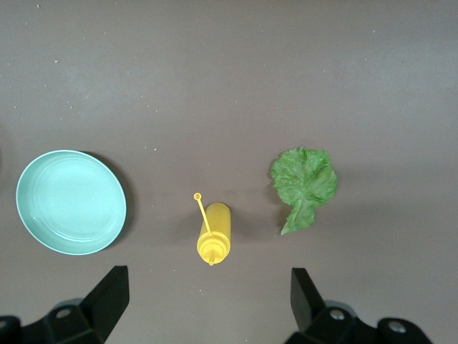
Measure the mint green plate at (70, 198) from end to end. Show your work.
Real span ≈ 19.8 cm
Edges: (20, 177), (121, 227)
Span in pixels = √((121 - 20)² + (227 - 177)²) = 113 px
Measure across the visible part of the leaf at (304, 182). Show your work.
Real span ≈ 14.3 cm
Edges: (298, 147), (312, 222)
Span in pixels = √((312 - 298)² + (222 - 147)²) = 76 px
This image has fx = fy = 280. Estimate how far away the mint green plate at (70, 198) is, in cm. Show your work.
Distance from the camera = focal length · real span / span in pixels = 280 · 19.8 / 113 = 49.1 cm
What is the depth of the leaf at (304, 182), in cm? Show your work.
Distance from the camera = focal length · real span / span in pixels = 280 · 14.3 / 76 = 52.7 cm
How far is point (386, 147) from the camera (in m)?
0.50
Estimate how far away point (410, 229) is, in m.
0.53
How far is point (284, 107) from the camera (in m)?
0.49
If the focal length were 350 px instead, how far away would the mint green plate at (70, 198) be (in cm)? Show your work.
Distance from the camera = focal length · real span / span in pixels = 350 · 19.8 / 113 = 61.3 cm
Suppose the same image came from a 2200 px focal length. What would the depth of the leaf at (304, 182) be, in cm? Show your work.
Distance from the camera = focal length · real span / span in pixels = 2200 · 14.3 / 76 = 413.9 cm
